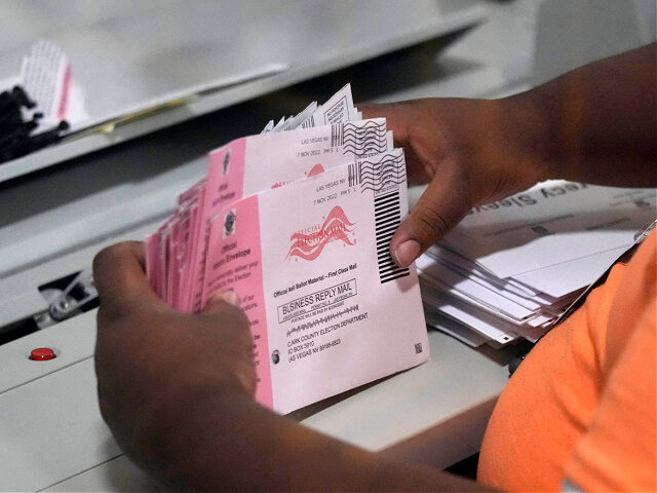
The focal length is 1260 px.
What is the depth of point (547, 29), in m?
1.11
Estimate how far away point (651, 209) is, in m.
0.89
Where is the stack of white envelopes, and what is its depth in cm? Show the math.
Pixel: (528, 259)
Edge pixels: (425, 312), (655, 191)
Apparent size = sqrt((655 - 425)^2 + (312 - 191)^2) = 260 px
Actual size ≈ 17.0 cm
Depth = focal length * actual size / apparent size = 1260 * 17.0 / 260 = 82.4 cm
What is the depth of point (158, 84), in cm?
109.9
